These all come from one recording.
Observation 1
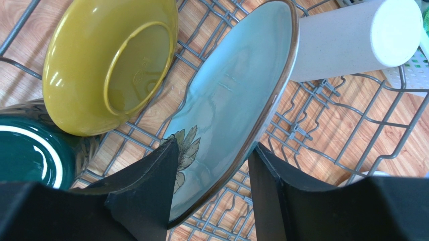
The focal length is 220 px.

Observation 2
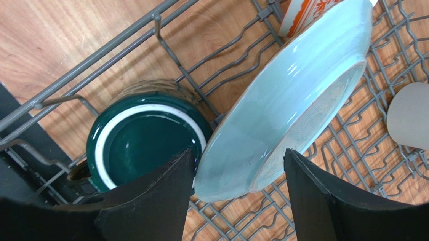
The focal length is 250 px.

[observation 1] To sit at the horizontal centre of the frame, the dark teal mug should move right.
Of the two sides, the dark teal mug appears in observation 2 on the left.
